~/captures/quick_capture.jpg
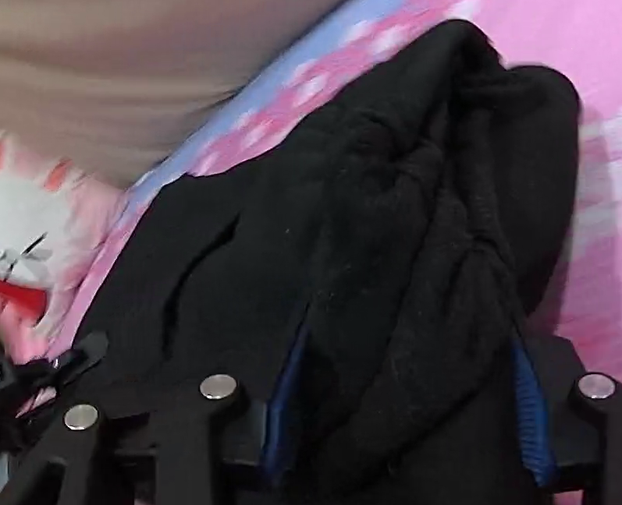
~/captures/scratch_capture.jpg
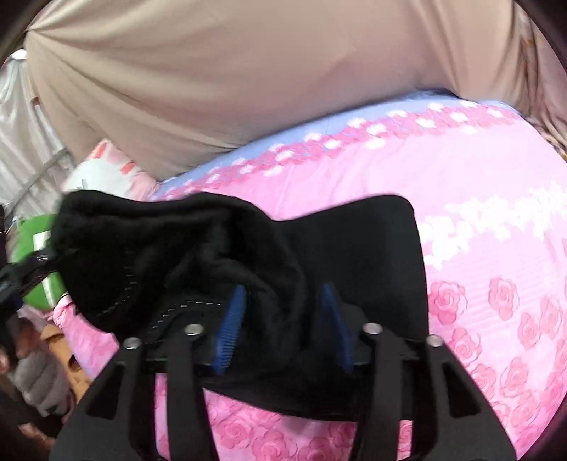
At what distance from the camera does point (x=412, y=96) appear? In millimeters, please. 405
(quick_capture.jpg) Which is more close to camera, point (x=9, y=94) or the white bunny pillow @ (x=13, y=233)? point (x=9, y=94)
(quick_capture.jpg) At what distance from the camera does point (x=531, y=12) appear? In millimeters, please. 265
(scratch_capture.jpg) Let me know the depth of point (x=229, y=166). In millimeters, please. 540
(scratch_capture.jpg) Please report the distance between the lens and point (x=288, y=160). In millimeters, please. 415
